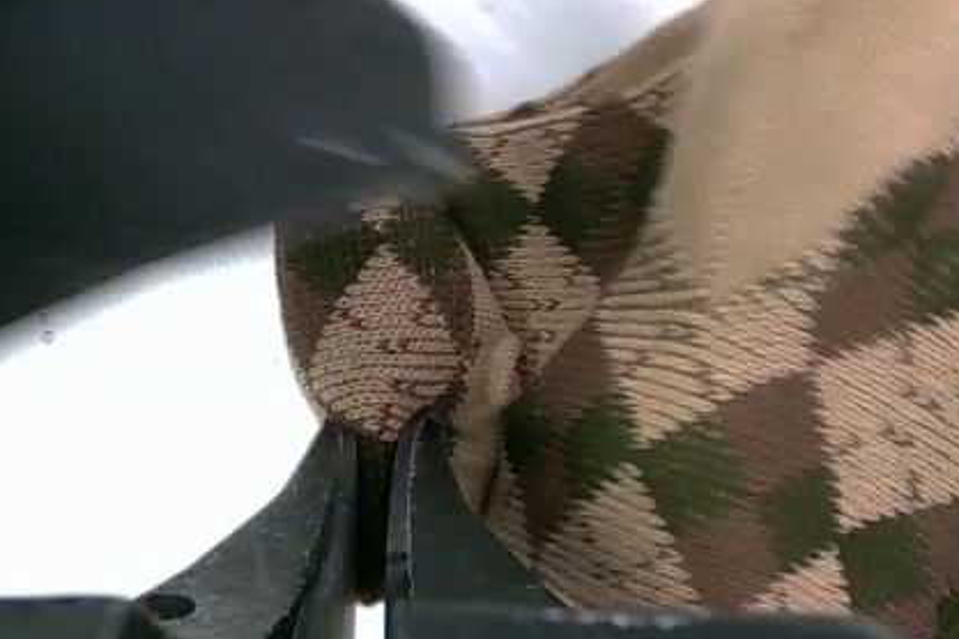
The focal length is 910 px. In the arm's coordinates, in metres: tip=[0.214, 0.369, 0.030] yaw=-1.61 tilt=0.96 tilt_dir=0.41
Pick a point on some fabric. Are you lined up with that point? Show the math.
Fabric: at (762, 320)
Spot straight below the gripper: (446, 422)
Gap right in the picture ≈ 0.058 m
Gap up in the picture ≈ 0.020 m
Picture right, in the arm's axes = (cos(yaw), sin(yaw)) = (cos(-1.61), sin(-1.61)) = (-0.039, -0.999)
Picture up, in the arm's axes = (-sin(yaw), cos(yaw)) = (0.999, -0.039)
Move = gap right × picture right + gap up × picture up = 0.058 × (-0.039, -0.999) + 0.020 × (0.999, -0.039) = (0.018, -0.059) m
Goal = tip + move = (0.214, 0.369) + (0.018, -0.059) = (0.232, 0.310) m
Distance to move = √(0.018² + (-0.059)²) = 0.062 m
Lined up (within 0.02 m)? 0.062 ≥ 0.02, so no
